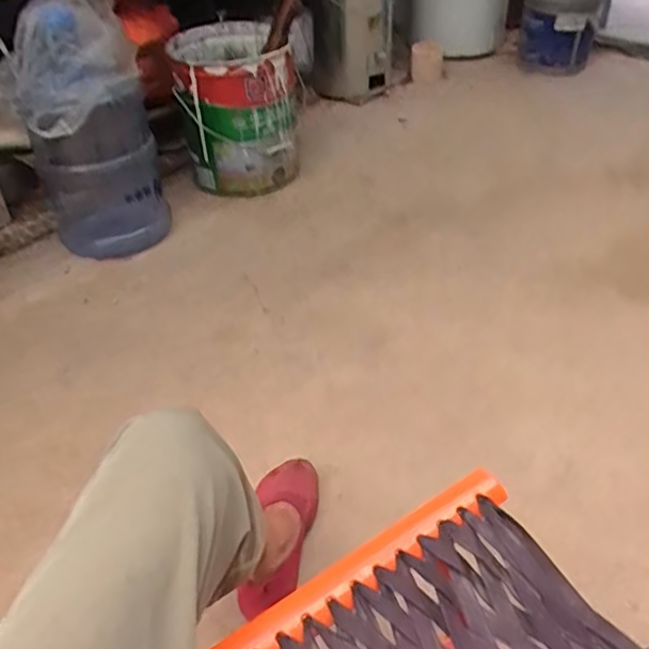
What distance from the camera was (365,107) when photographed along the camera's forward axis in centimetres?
201.8

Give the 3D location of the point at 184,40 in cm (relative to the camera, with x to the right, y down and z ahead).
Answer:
(-33.5, -68.0, 159.1)

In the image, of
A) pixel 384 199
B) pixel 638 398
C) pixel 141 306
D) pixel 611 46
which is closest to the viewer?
pixel 638 398

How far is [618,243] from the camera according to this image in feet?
4.700

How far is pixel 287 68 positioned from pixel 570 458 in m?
1.023

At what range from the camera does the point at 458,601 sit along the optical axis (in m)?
0.510

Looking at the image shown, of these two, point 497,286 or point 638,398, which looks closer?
point 638,398

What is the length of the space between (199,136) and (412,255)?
55.1cm

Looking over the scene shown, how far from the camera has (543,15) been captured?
2090mm

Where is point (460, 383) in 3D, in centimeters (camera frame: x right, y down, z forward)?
(22.9, 10.0, 111.8)

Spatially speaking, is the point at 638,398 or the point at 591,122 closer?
the point at 638,398

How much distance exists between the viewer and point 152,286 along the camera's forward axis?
4.358 ft

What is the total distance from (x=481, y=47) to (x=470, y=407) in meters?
1.720

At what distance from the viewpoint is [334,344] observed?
1229 millimetres

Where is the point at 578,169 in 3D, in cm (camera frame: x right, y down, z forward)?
(65.8, -40.3, 172.9)

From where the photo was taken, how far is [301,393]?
1.112 m

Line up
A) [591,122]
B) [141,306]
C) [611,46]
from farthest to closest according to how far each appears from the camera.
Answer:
[611,46] > [591,122] > [141,306]

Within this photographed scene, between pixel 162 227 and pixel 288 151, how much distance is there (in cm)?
38.0

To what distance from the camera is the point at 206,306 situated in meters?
1.271

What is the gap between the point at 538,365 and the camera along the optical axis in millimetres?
1142

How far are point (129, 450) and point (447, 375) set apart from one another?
77.1cm

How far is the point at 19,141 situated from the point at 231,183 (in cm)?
54.2

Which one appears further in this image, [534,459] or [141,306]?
[141,306]
